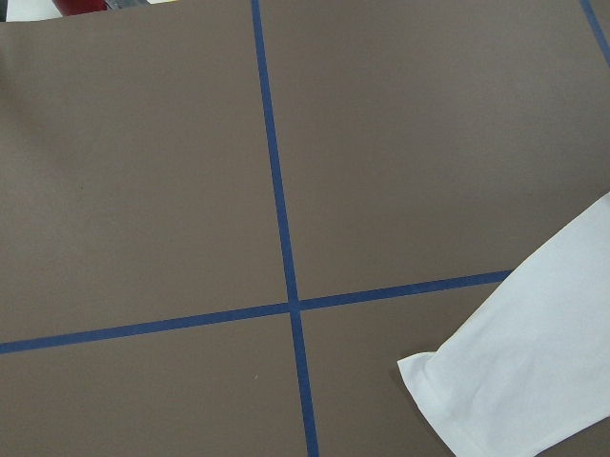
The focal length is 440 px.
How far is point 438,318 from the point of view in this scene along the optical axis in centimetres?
42.4

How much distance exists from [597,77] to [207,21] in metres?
0.462

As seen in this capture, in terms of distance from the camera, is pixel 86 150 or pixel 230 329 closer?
pixel 230 329

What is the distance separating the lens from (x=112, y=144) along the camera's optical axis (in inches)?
19.43

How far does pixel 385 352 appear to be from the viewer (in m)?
0.416

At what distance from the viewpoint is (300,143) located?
487mm

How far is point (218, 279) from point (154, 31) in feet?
1.057

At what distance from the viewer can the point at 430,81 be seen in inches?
19.98

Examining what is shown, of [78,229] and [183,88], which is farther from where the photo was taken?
[183,88]

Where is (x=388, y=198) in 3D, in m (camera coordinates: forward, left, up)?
(0.464, -0.087, 0.034)

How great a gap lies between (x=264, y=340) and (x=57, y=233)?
0.805 ft

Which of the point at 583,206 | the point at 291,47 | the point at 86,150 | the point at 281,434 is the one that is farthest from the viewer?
the point at 291,47

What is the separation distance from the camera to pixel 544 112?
490 mm

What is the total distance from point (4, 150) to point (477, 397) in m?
0.557

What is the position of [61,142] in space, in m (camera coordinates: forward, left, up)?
(0.496, 0.274, 0.100)

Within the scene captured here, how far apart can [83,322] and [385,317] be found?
294 millimetres

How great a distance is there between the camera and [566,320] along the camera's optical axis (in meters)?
0.418

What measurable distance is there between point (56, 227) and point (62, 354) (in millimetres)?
133

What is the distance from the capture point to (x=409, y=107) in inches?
19.59

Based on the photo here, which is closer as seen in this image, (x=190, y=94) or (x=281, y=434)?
(x=281, y=434)

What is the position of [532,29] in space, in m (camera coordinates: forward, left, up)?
(0.526, -0.270, 0.240)

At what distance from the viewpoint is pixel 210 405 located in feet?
1.333

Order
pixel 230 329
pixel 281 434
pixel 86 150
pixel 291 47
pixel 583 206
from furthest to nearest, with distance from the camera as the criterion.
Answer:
1. pixel 291 47
2. pixel 86 150
3. pixel 583 206
4. pixel 230 329
5. pixel 281 434
